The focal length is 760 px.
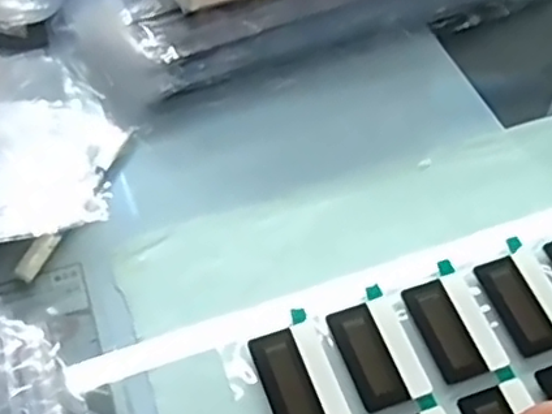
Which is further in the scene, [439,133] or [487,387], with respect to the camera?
[439,133]

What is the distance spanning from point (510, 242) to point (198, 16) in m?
0.22

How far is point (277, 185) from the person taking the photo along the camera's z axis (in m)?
0.43

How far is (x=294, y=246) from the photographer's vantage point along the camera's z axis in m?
0.41

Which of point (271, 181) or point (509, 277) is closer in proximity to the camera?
point (509, 277)

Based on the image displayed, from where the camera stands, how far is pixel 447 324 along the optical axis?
14.69 inches

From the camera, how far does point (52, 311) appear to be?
1.255ft

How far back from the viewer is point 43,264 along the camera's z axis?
39.5 centimetres

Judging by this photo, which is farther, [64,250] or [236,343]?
[64,250]

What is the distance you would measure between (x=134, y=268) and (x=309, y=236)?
9.5 cm

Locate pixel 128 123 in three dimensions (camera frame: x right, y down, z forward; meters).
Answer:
(-0.086, -0.049, 0.443)

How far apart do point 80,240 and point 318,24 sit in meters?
0.19

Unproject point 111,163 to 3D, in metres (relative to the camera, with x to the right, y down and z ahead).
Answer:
(-0.093, -0.025, 0.430)

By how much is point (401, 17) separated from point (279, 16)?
3.49 inches

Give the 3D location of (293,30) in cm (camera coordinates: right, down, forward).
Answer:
(1.0, -10.4, 45.7)

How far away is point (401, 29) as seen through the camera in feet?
1.61

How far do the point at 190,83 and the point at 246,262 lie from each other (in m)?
0.11

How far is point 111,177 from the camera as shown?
0.43 meters

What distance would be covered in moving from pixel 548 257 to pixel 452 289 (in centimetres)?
5.6

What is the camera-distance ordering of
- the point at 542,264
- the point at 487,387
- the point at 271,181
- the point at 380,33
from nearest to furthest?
the point at 487,387 → the point at 542,264 → the point at 271,181 → the point at 380,33

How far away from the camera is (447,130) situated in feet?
1.51

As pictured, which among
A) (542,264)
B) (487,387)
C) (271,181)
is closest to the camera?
(487,387)

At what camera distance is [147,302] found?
389 mm
